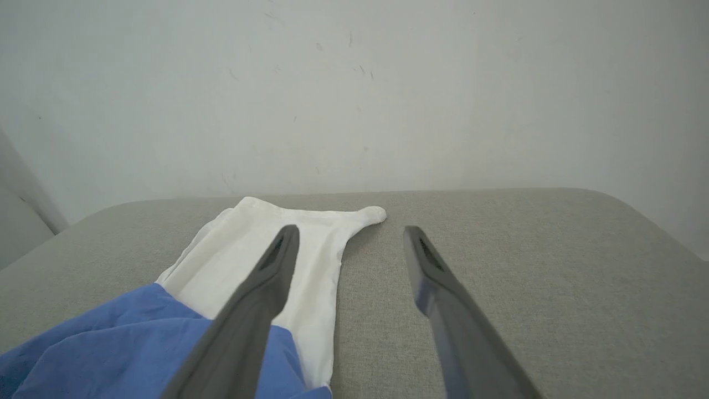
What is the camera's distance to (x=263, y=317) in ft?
0.245

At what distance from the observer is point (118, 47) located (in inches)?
23.26

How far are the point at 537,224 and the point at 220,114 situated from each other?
0.675 meters

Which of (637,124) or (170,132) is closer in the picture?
(637,124)

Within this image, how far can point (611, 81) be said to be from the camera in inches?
19.38

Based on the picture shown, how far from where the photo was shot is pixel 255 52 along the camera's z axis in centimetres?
55.5

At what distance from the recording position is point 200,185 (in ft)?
2.547

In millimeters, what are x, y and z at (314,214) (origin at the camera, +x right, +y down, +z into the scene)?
(-64, 25, 446)

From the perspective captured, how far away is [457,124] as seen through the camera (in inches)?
22.71

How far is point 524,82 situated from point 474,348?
0.601m

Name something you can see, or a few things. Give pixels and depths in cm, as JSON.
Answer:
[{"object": "blue sleeve cloth", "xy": [127, 343], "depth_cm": 23.8}]

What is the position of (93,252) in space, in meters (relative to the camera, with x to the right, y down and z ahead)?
(-0.422, 0.087, 0.426)

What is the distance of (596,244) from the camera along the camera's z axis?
1.088ft

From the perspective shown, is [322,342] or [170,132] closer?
[322,342]

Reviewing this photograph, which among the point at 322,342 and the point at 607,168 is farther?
the point at 607,168

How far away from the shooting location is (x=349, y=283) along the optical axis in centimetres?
30.5

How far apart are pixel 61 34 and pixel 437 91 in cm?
87.1

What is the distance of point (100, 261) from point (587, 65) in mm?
886
